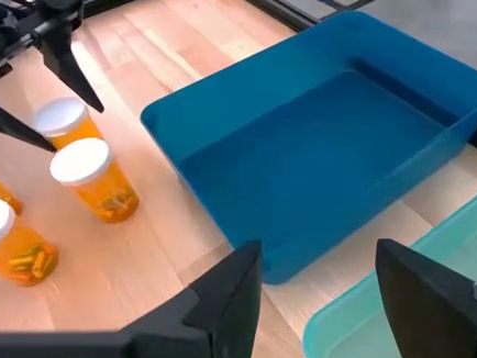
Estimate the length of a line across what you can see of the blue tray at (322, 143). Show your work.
Actual size ≈ 25.4 cm
Edge pixels: (203, 204), (421, 42)
Size in pixels = √((421 − 203)² + (204 − 42)²) = 272 px
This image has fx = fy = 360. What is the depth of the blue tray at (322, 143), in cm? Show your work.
Depth = focal length × actual size / size in pixels = 360 × 25.4 / 272 = 33.6 cm
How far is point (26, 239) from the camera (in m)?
0.269
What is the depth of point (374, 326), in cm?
25.0
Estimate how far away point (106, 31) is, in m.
0.534
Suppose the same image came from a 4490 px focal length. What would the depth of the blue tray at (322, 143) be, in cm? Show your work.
Depth = focal length × actual size / size in pixels = 4490 × 25.4 / 272 = 419.3 cm
